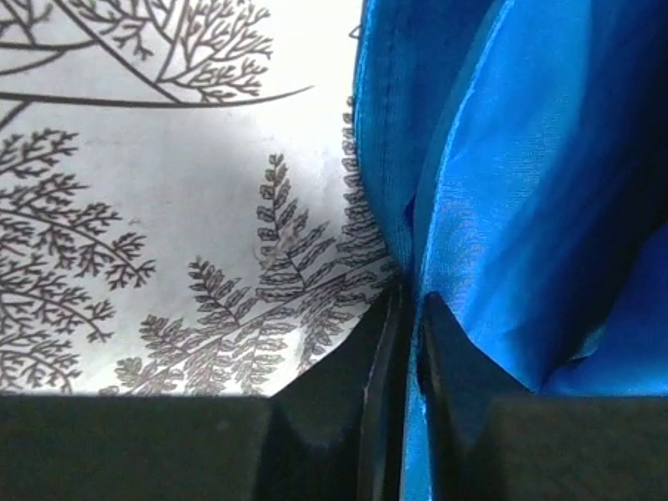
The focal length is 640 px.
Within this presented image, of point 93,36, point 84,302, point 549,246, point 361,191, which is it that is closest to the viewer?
point 93,36

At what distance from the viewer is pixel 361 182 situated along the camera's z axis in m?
0.120

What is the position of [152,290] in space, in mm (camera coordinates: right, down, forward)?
(-28, 6, 104)

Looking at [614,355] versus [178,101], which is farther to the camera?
[614,355]

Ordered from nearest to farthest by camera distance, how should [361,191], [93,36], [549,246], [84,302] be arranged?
[93,36], [84,302], [361,191], [549,246]

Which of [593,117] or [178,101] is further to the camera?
[593,117]

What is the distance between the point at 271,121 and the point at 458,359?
4.7cm

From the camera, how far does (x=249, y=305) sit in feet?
0.396

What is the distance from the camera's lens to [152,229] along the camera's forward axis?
0.097 metres

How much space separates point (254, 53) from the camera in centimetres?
9.0

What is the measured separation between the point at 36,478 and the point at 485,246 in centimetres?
11.5

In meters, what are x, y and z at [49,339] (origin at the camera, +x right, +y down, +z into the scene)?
(-0.040, 0.013, 0.098)

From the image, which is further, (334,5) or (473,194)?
(473,194)

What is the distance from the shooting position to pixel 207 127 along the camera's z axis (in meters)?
0.092

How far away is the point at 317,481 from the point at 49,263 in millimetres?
55

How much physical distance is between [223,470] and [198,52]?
0.204ft

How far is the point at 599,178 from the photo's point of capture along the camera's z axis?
0.145 m

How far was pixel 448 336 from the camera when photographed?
0.110 metres

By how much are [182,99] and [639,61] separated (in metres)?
0.097

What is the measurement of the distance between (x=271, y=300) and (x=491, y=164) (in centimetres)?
5.1

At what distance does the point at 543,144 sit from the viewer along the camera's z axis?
0.128 metres

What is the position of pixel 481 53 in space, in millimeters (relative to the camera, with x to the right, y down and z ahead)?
(25, -33, 104)

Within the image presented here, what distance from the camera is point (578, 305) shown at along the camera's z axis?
6.71 inches
